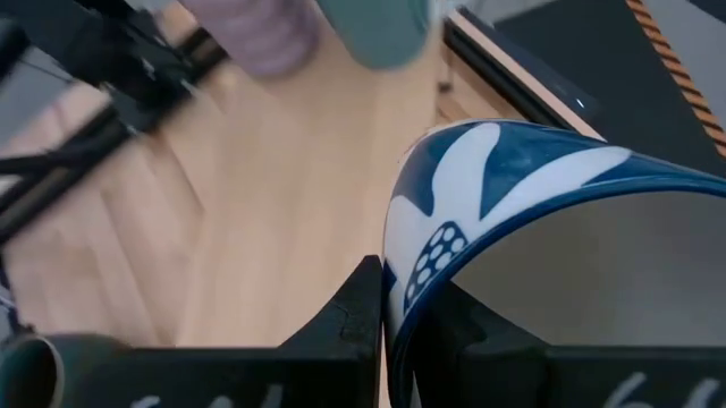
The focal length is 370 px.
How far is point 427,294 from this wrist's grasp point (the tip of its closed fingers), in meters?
0.034

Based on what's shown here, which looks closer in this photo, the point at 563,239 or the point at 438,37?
the point at 563,239

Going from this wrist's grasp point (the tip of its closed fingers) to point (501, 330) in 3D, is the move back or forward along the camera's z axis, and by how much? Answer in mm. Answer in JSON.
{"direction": "back", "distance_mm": 46}

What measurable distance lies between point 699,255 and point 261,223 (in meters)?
0.274

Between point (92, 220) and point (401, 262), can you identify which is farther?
point (92, 220)

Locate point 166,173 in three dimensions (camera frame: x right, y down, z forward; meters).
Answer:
(-0.288, -0.048, 0.543)

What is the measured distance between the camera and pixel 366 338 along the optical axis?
2.38 inches

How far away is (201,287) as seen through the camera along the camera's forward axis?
1.012 feet

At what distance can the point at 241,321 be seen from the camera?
29.2 cm

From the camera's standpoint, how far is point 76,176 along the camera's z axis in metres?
0.574

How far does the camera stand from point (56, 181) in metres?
0.576

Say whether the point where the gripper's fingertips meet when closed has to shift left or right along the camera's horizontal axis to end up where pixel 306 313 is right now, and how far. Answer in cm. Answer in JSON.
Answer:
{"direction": "left", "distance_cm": 5.1}

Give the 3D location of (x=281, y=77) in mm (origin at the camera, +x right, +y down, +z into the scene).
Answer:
(-73, -121, 344)

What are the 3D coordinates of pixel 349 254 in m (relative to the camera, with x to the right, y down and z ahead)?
(-0.008, 0.037, 0.286)

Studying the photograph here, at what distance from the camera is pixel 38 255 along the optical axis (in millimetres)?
569

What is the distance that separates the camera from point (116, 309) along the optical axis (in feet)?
1.658

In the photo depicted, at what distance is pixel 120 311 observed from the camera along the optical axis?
50.4cm

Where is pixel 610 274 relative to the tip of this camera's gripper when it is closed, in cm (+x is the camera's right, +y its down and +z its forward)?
(7.9, 0.6, 2.0)

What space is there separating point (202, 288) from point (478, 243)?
0.288m

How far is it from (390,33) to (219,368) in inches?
11.47

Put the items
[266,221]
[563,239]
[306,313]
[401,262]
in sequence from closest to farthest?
[401,262], [563,239], [306,313], [266,221]

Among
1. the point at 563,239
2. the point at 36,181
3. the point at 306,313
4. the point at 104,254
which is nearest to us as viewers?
the point at 563,239

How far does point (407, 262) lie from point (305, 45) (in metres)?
0.289

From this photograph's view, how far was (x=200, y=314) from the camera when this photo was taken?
30.2 cm

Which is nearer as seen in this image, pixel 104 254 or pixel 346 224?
pixel 346 224

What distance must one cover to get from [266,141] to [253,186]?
0.142ft

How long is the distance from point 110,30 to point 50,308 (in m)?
0.406
